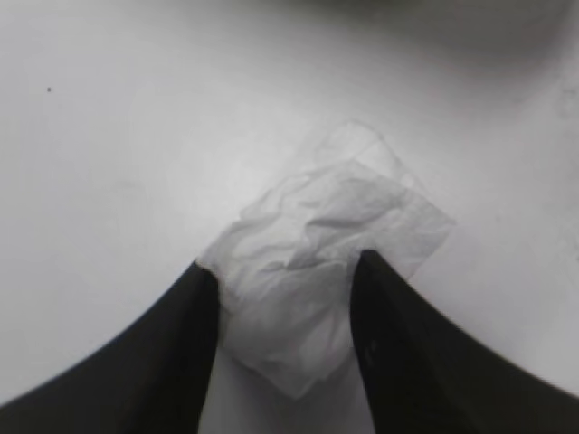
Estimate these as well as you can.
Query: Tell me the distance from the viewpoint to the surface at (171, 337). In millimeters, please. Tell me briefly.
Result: In this image, the depth of the surface at (171, 337) is roughly 81 millimeters.
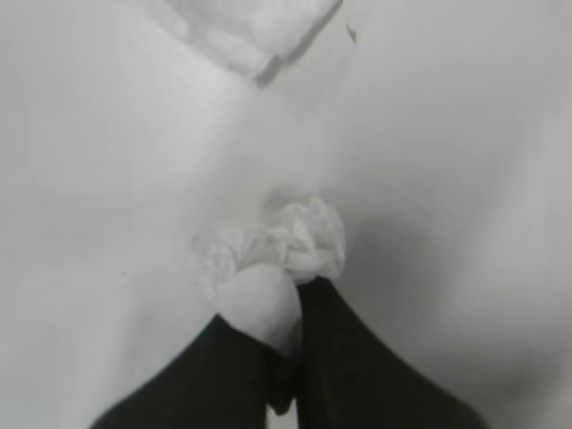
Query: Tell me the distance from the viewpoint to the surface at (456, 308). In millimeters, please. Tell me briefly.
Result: In this image, the depth of the surface at (456, 308) is roughly 139 millimeters.
